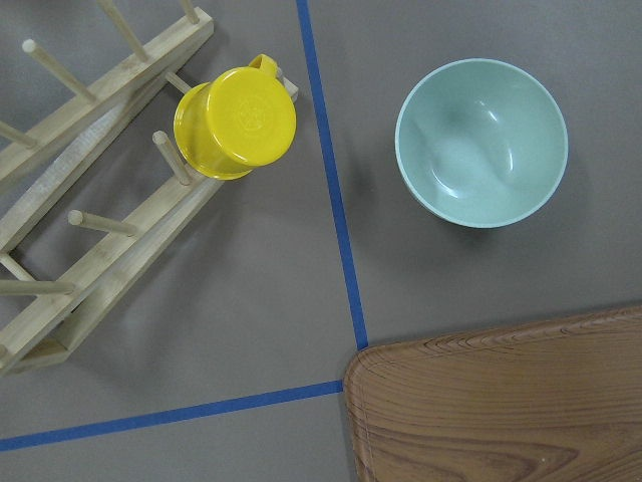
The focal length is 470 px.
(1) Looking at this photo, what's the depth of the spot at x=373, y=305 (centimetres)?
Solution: 41 centimetres.
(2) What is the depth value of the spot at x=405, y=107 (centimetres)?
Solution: 37 centimetres.
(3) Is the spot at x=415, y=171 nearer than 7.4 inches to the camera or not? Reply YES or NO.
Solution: NO.
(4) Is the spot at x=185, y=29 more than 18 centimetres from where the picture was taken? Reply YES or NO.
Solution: YES.
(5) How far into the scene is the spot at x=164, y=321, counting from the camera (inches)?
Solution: 16 inches.
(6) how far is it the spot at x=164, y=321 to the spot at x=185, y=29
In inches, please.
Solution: 10 inches.
